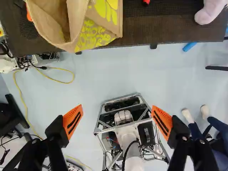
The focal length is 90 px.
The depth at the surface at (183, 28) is 400 mm.
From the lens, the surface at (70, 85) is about 1132 mm away.
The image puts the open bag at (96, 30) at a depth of 298 mm.
